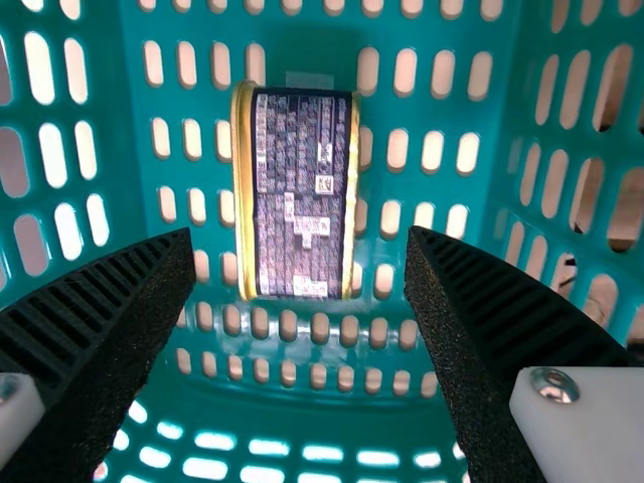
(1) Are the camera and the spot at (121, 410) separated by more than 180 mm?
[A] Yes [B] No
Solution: B
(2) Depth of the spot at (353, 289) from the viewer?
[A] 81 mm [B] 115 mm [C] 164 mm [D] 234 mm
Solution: D
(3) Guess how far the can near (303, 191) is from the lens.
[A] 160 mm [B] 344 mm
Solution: A
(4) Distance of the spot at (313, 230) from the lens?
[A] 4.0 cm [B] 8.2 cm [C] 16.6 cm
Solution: C
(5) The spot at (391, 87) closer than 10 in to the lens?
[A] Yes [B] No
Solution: A
